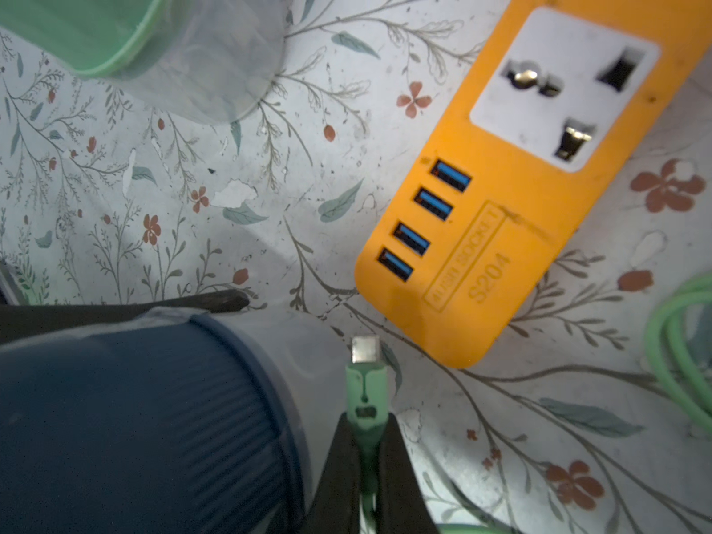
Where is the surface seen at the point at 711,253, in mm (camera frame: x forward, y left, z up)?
(86, -108, 4)

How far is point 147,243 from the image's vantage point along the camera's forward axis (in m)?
0.201

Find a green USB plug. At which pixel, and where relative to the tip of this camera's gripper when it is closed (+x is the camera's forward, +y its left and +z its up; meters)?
(366, 388), offset (-0.020, 0.002, 0.020)

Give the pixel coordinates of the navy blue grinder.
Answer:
(105, 417)

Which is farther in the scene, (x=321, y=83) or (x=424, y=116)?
(x=321, y=83)

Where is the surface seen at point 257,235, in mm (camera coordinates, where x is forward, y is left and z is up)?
(162, 52, 16)

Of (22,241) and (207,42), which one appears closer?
(207,42)

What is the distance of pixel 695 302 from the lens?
8.7 cm

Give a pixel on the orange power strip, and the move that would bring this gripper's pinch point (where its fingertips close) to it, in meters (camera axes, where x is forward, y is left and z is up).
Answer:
(546, 185), offset (-0.016, -0.048, 0.070)

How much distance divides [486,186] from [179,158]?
18.6 centimetres

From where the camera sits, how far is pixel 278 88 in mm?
159

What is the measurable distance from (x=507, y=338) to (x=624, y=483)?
53mm

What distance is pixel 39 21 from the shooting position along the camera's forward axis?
3.86 inches

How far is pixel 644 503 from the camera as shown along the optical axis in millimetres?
92

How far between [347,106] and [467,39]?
0.057m

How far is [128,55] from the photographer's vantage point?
0.366ft

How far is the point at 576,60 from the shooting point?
77mm

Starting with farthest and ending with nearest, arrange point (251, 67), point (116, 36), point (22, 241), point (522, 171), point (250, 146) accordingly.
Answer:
point (22, 241) → point (250, 146) → point (251, 67) → point (116, 36) → point (522, 171)

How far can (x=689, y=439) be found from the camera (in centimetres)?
8.8
